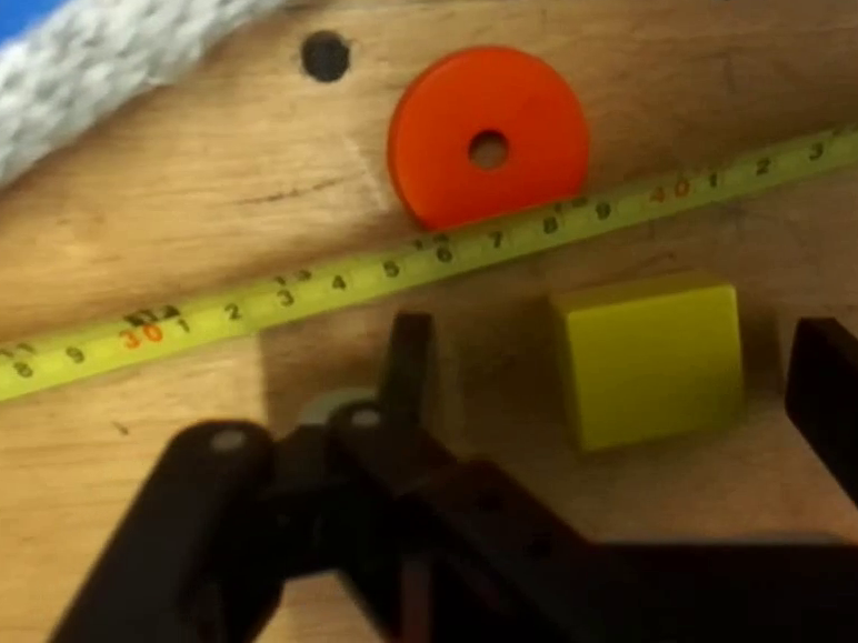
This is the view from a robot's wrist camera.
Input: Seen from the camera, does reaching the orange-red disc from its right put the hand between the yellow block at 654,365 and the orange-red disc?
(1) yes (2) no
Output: (1) yes
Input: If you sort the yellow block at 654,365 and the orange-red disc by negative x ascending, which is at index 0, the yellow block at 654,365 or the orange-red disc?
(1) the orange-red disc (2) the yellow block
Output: (2) the yellow block
